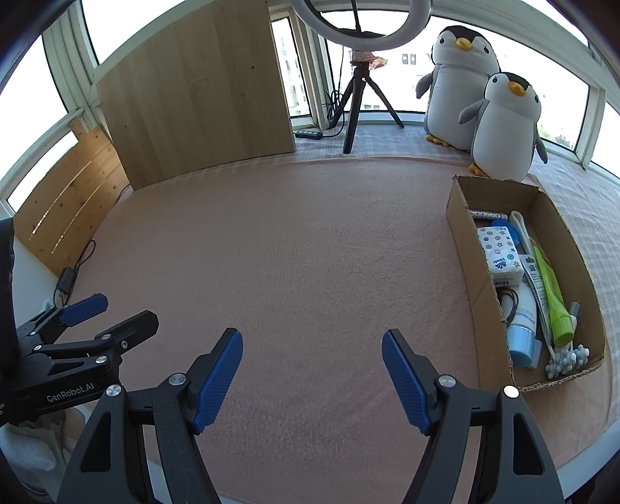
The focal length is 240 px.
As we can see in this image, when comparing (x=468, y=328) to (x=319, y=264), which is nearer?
(x=468, y=328)

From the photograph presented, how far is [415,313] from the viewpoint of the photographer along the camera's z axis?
233 millimetres

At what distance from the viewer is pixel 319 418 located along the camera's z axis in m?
0.19

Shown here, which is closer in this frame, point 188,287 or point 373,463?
point 373,463

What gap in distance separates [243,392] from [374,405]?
0.13 metres

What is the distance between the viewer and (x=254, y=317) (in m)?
0.27

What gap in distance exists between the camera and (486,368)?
16.3cm

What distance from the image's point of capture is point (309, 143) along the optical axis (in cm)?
47.8

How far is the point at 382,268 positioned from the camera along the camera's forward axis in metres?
0.27

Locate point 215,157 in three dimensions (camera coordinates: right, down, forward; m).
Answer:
(-0.230, -0.266, 0.499)

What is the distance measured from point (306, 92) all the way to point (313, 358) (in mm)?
573

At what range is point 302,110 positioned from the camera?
0.53m

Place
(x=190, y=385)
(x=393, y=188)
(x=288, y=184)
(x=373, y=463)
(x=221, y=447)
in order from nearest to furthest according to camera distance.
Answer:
1. (x=190, y=385)
2. (x=373, y=463)
3. (x=221, y=447)
4. (x=393, y=188)
5. (x=288, y=184)

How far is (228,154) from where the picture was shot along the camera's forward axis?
0.49 metres

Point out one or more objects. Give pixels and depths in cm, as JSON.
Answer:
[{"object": "cardboard box", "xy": [460, 216], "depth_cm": 23.6}]

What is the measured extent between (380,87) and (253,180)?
0.39 metres

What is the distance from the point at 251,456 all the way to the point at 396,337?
0.642ft

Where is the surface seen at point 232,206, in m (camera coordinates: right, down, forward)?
(-0.139, -0.109, 0.396)
